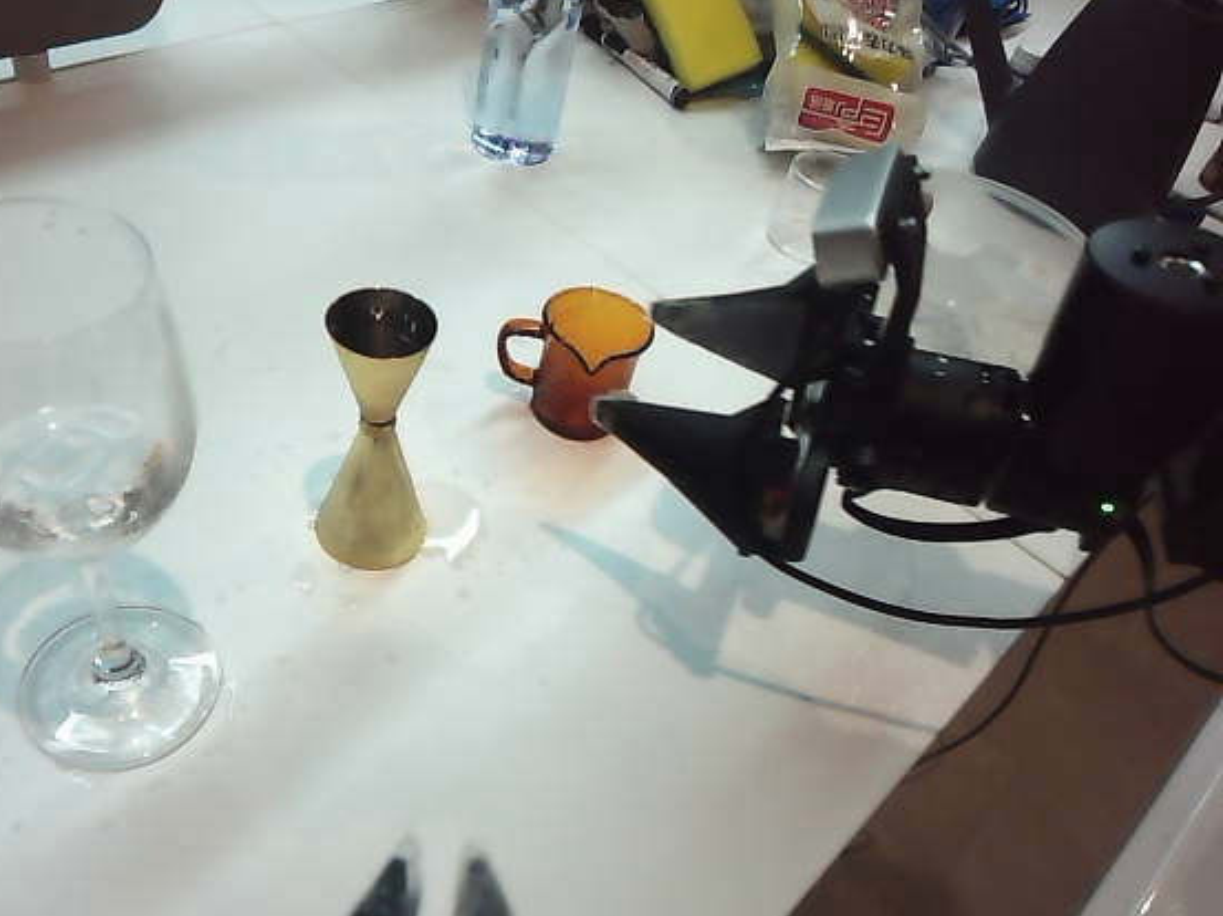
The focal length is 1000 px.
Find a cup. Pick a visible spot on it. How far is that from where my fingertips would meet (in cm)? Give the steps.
Where the fingertips would meet: pixel (435, 896), depth ≈ 9.5 cm
Cup: pixel (591, 330), depth ≈ 51.6 cm
Ahead = object depth - fingertip depth = 51.6 - 9.5 = 42.1 cm
Right of the fingertips ≈ 3.9 cm
Down from the fingertips ≈ -12.2 cm
Straight-line distance = √(ahead² + right² + down²) = √(42.1² + 3.9² + (-12.2)²) = 44.0 cm
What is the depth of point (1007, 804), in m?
1.318
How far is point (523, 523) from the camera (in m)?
0.491
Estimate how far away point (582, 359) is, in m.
0.492
